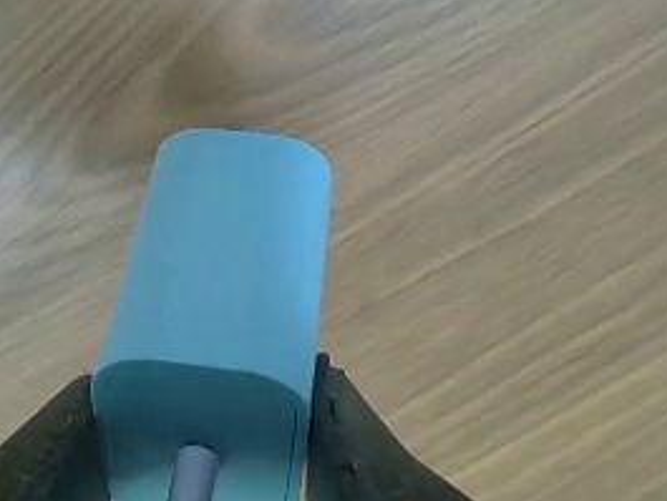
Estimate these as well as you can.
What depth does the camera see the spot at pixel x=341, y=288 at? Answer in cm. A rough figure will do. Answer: 21 centimeters
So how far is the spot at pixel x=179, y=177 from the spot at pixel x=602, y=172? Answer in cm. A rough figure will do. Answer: 10 centimeters
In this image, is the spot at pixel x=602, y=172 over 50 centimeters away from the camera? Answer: No
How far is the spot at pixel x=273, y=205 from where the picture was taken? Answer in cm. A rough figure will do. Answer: 14 centimeters
